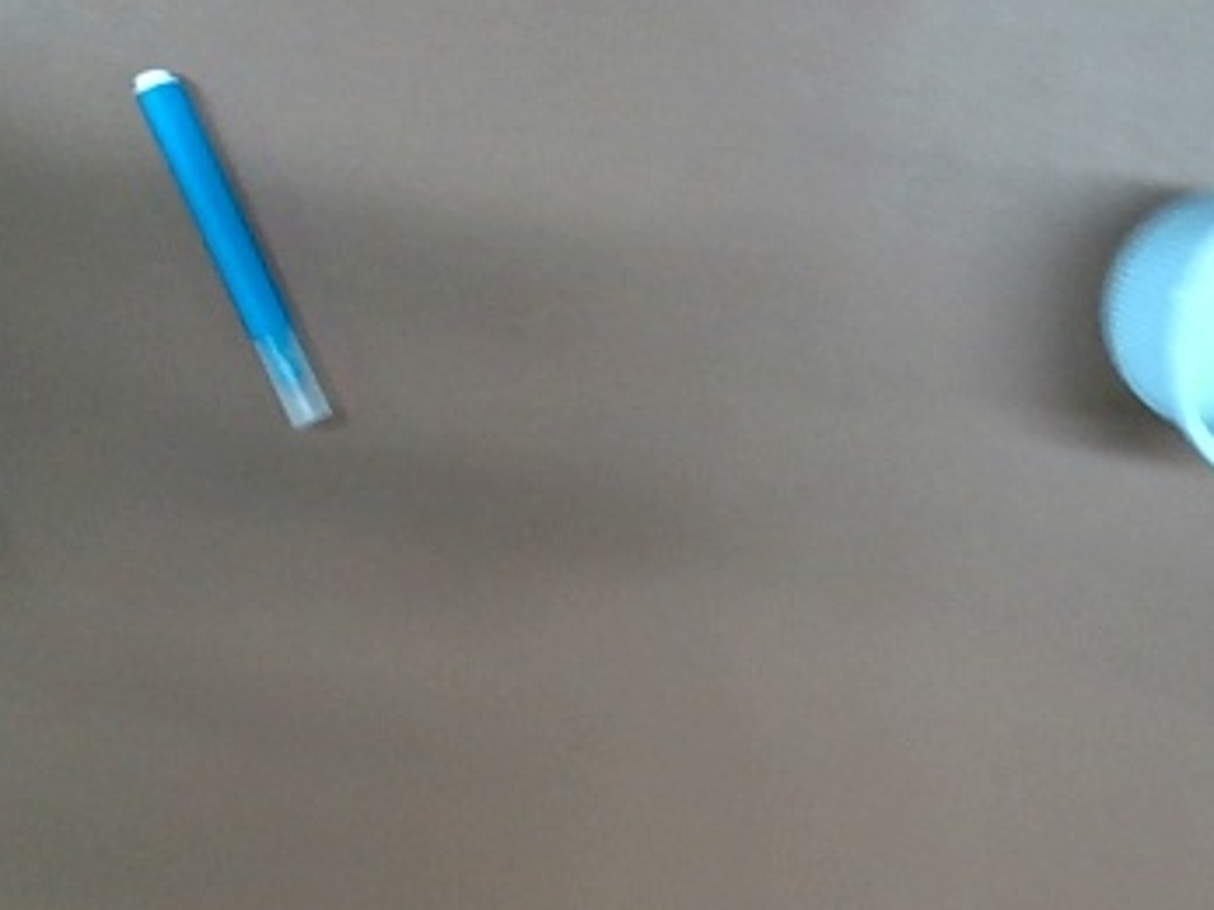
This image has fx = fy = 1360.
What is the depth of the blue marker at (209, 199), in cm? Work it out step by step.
Physical size ≈ 13.0 cm
Edges: (151, 70), (312, 424)
Size in pixels = √((312 − 151)² + (424 − 70)²) = 389 px
Depth = focal length × physical size / size in pixels = 1360 × 13.0 / 389 = 45.4 cm
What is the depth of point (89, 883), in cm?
55.6
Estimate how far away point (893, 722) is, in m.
0.50
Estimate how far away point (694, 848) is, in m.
0.52
